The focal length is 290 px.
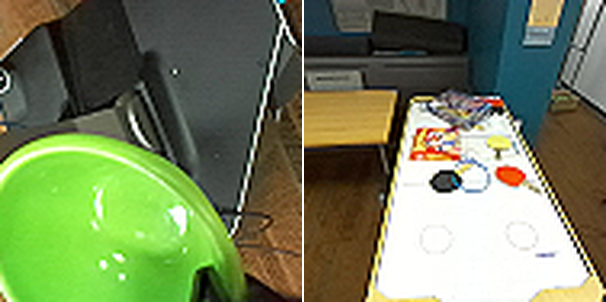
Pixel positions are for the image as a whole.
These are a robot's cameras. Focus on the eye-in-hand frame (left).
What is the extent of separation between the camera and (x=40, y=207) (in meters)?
0.161

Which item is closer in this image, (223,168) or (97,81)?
(223,168)

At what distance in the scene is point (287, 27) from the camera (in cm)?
38.5

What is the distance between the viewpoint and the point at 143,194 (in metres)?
0.158

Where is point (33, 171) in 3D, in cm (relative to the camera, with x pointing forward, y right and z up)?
(14.9, -5.7, -1.0)

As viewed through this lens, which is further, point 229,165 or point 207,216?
point 229,165

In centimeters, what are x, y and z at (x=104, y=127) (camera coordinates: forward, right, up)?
(40.3, -6.3, 3.3)

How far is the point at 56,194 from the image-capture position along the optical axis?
0.161 meters

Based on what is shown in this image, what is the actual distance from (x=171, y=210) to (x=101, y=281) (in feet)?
0.193

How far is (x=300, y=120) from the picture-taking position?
2.189 feet

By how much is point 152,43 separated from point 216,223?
0.425 m

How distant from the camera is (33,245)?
16.0 centimetres

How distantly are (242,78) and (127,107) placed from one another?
178mm

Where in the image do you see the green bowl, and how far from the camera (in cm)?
(110,229), 16.9 cm

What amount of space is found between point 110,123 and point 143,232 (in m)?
0.268

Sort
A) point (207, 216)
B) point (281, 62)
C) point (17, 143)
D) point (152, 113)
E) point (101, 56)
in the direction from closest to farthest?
1. point (207, 216)
2. point (17, 143)
3. point (281, 62)
4. point (152, 113)
5. point (101, 56)

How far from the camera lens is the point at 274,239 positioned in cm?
76.2

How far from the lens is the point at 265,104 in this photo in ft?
1.337
